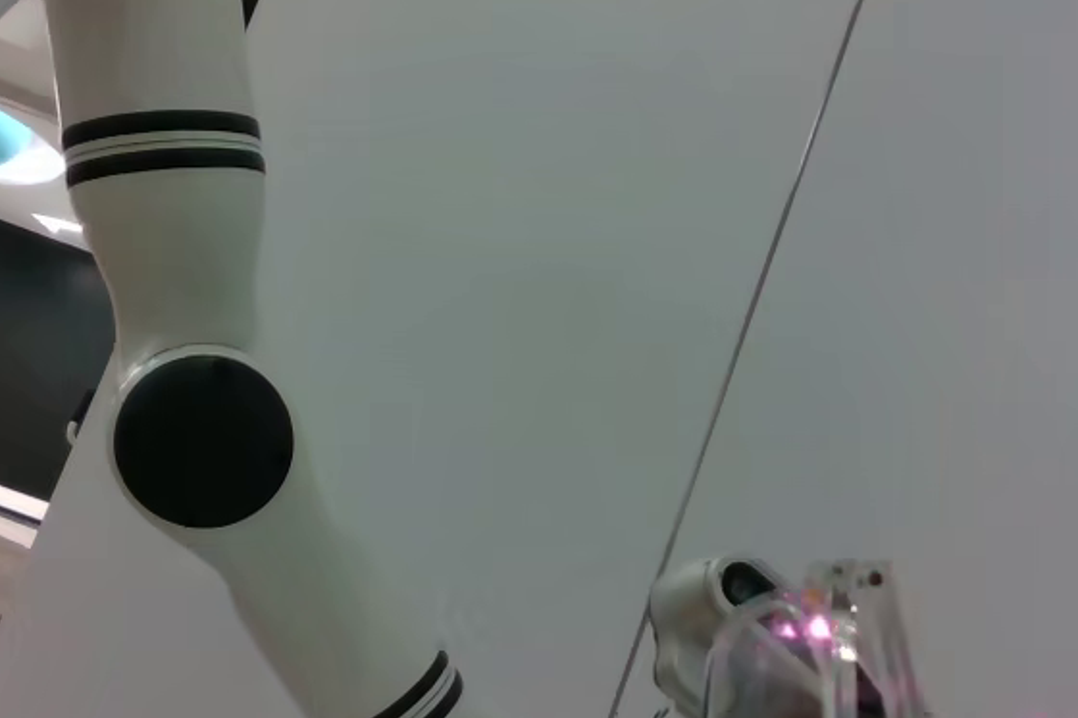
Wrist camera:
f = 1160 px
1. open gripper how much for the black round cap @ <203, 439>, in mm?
Maybe 56 millimetres.
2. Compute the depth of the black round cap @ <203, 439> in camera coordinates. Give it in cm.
38.1 centimetres.
